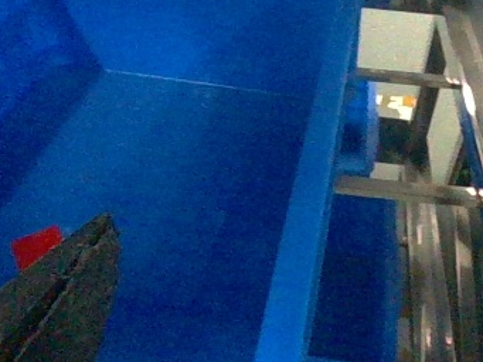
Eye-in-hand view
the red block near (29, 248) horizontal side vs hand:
left
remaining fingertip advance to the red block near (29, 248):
20 cm
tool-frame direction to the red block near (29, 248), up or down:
down
